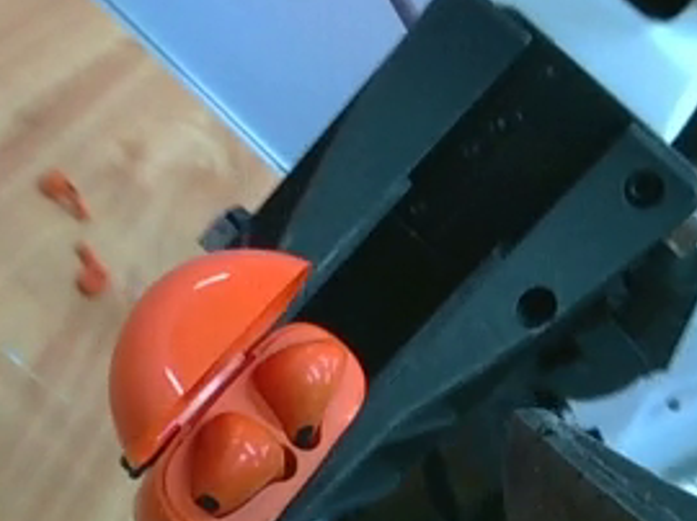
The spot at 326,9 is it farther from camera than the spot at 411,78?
yes
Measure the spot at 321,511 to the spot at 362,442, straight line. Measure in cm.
2.0 centimetres
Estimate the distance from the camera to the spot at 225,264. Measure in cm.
16.1 centimetres
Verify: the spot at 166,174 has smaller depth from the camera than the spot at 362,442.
no
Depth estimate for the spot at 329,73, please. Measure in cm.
78.0 centimetres
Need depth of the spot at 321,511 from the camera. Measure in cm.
20.0 centimetres
